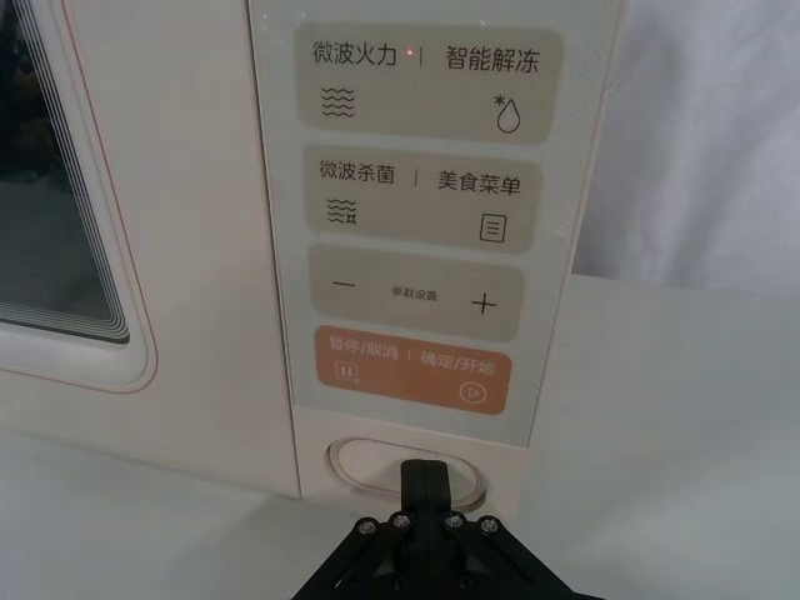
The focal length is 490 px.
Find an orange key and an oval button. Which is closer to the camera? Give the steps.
Orange key: at (413, 368), depth ≈ 14.7 cm
Oval button: at (368, 465), depth ≈ 17.4 cm
Compare the depths: 14.7 < 17.4
Answer: orange key
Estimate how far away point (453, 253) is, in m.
0.126
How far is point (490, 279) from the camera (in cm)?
12.7
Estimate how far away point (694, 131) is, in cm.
40.4
